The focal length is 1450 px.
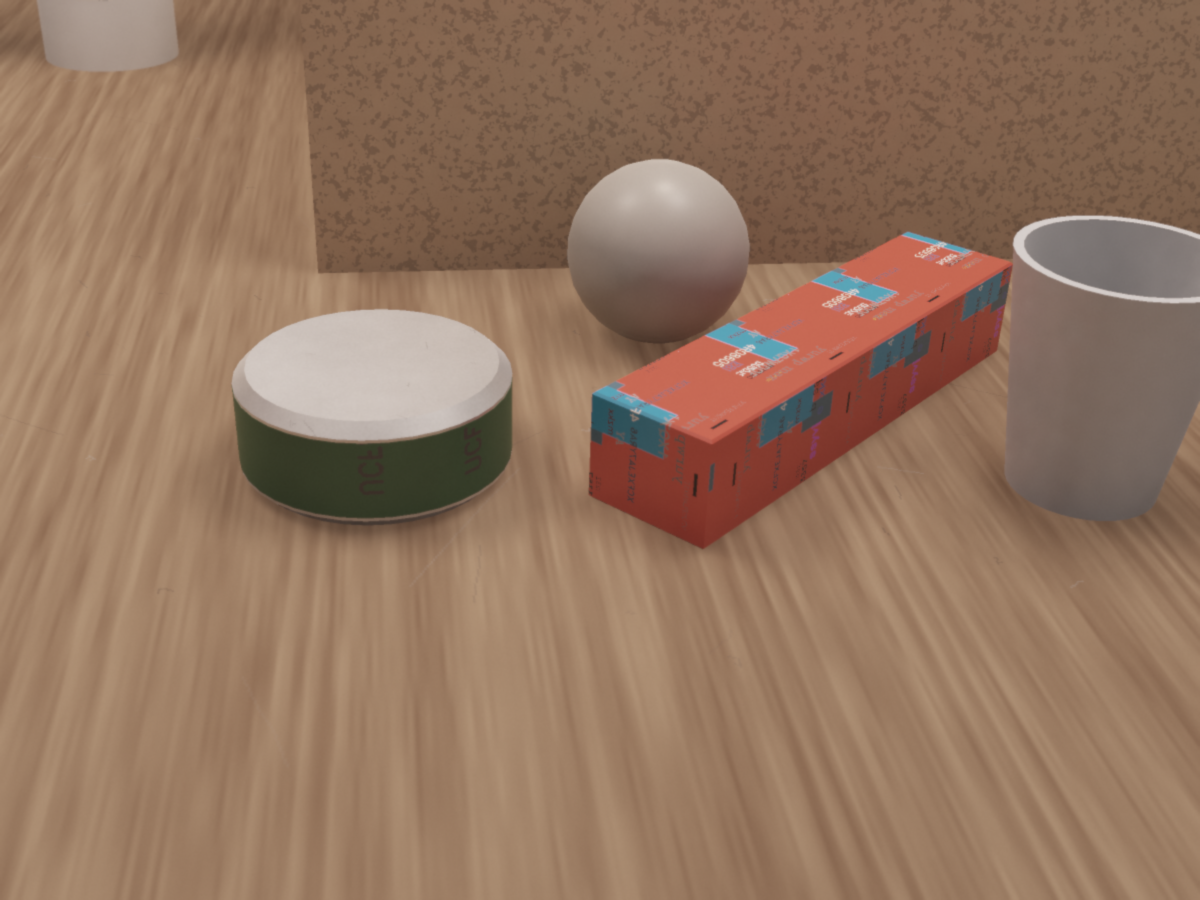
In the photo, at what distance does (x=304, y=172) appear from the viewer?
2.291 ft

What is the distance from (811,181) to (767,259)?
37mm

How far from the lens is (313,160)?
56.9 cm

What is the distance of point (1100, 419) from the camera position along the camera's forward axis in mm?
423

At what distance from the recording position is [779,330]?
18.52 inches

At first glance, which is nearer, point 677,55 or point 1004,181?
point 677,55

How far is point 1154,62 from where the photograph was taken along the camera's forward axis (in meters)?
0.594

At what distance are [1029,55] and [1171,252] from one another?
169mm

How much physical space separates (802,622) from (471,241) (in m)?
0.262

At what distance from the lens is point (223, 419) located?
482mm

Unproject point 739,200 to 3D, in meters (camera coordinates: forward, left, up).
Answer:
(0.600, -0.058, 0.103)

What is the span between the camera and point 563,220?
59.4 cm

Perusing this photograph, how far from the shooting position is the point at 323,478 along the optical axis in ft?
1.369

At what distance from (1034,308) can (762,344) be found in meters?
0.084

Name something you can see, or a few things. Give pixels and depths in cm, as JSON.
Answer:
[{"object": "can", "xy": [373, 416], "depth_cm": 41.4}, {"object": "ball", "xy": [658, 251], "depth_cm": 50.1}]

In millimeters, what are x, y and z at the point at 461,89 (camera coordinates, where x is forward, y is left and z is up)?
(562, 54, 139)

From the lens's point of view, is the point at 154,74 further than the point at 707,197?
Yes

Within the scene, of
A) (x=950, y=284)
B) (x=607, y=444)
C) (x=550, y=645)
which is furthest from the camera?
(x=950, y=284)
